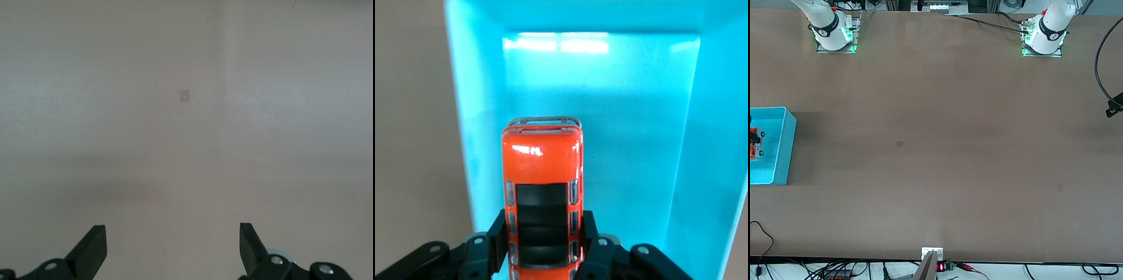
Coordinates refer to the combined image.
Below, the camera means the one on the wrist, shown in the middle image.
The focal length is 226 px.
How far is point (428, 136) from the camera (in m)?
0.293
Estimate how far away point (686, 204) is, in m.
0.270
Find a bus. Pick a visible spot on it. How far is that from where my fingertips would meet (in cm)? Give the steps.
Where the fingertips would meet: at (548, 223), depth ≈ 16.4 cm
Bus: at (542, 174), depth ≈ 12.4 cm
Forward = object depth − fingertip depth = 12.4 − 16.4 = -4.0 cm
Right of the fingertips ≈ 0.0 cm
Down from the fingertips ≈ -4.1 cm
Total distance = √(forward² + right² + down²) = √((-4.0)² + 0.0² + (-4.1)²) = 5.7 cm
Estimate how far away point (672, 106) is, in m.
0.268
